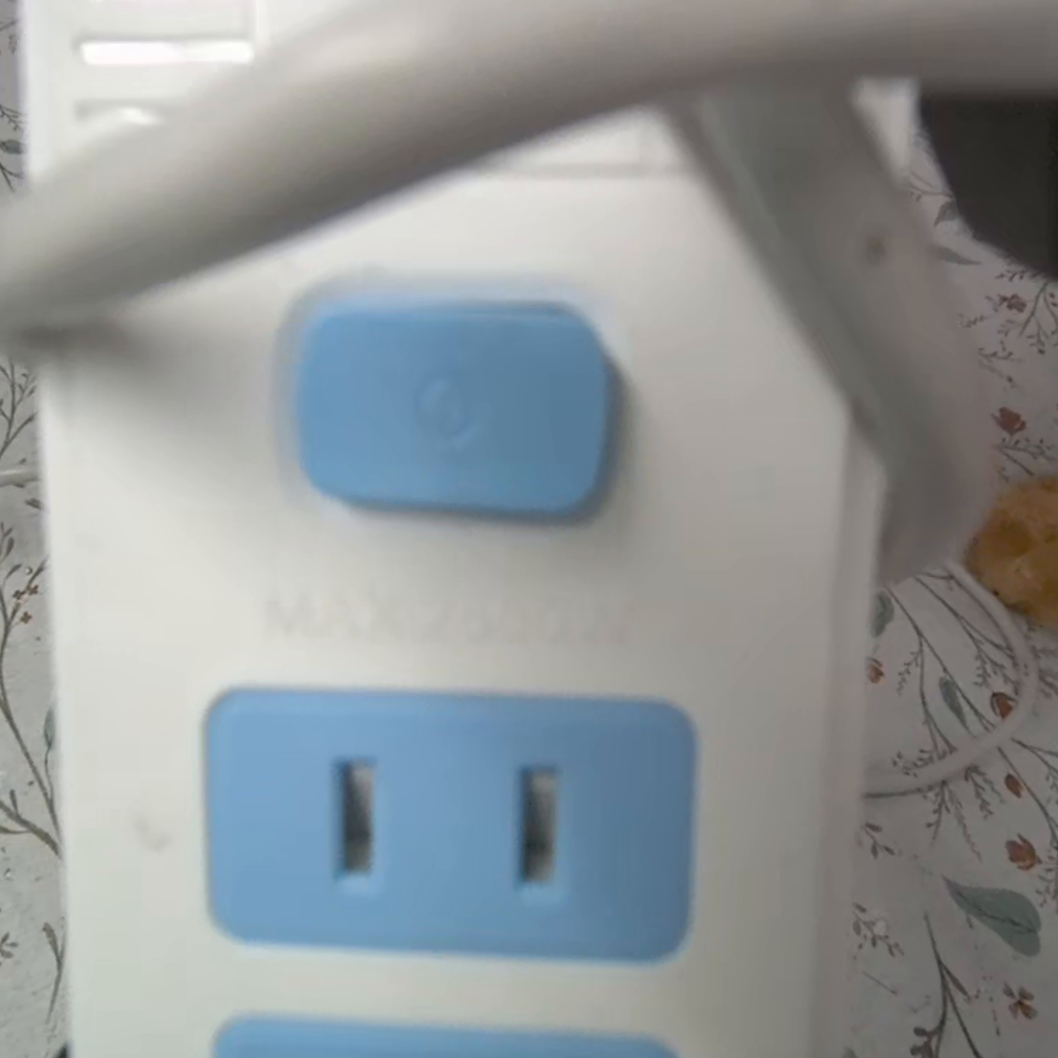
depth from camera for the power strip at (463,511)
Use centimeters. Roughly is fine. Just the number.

6

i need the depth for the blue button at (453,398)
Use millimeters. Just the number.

61

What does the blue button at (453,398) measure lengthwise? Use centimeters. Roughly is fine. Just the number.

2

